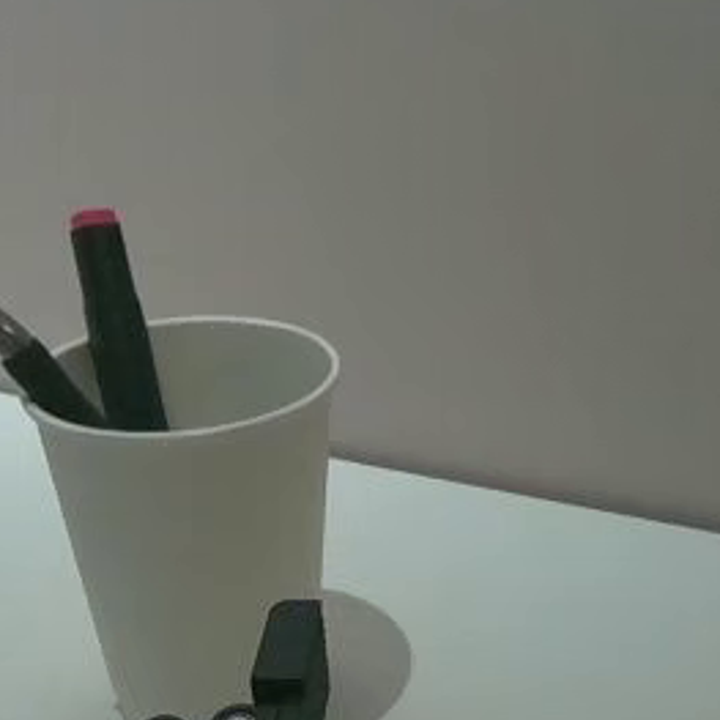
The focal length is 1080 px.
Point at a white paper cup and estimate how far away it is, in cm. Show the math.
Location: (193, 518)
Opposite edges: (74, 553), (323, 477)
Size in pixels = √((323 - 74)² + (553 - 477)²) = 260 px
True size ≈ 7.1 cm
Distance from the camera = focal length × true size / size in pixels = 1080 × 7.1 / 260 = 29.5 cm
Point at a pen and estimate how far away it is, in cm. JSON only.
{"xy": [23, 354], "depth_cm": 29.6}
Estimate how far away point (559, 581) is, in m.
0.42
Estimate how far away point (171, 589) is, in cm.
29.2
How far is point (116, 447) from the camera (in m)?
0.27
